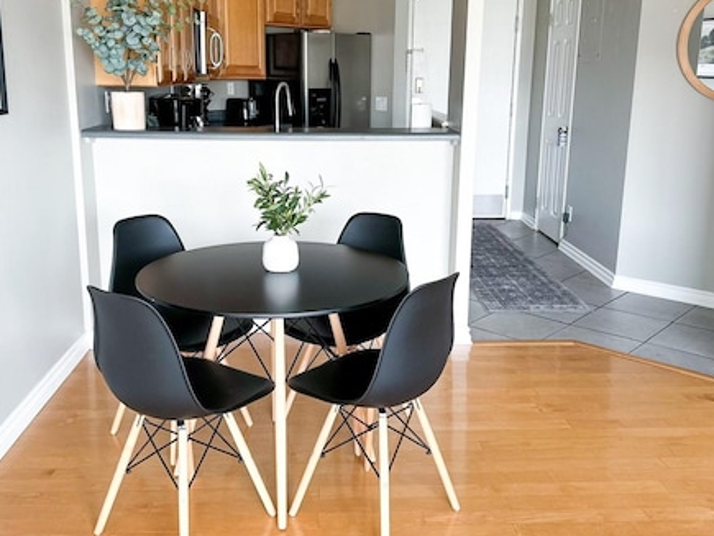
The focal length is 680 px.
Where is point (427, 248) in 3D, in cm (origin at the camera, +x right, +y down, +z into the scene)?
(39, -11, 377)

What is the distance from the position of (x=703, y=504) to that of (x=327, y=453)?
1295 millimetres

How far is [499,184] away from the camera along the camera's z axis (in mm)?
6534

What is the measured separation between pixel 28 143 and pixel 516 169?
470 centimetres

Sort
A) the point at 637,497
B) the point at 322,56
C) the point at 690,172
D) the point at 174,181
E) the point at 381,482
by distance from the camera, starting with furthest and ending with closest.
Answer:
the point at 322,56, the point at 690,172, the point at 174,181, the point at 637,497, the point at 381,482

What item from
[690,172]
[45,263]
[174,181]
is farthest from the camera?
[690,172]

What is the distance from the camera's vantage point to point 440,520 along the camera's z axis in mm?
2255

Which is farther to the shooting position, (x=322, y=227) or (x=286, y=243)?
(x=322, y=227)

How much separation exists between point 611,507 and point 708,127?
2747mm

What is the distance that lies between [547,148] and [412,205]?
2638 millimetres

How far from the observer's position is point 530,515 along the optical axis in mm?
2293

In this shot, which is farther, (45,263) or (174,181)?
(174,181)

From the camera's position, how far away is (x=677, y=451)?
2686mm

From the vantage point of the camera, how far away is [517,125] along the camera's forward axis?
20.7 ft

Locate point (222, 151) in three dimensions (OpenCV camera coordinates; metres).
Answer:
(-0.70, -0.61, 3.50)

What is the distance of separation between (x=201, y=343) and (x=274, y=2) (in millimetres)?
3800

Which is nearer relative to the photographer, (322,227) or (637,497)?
(637,497)

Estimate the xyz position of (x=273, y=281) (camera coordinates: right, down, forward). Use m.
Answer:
(-0.28, 0.04, 2.27)

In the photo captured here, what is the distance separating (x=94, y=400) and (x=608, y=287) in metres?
3.36

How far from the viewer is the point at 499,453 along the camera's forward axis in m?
2.65

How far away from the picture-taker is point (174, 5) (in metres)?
3.15

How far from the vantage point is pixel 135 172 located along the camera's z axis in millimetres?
3507

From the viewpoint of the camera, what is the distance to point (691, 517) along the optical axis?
230 centimetres
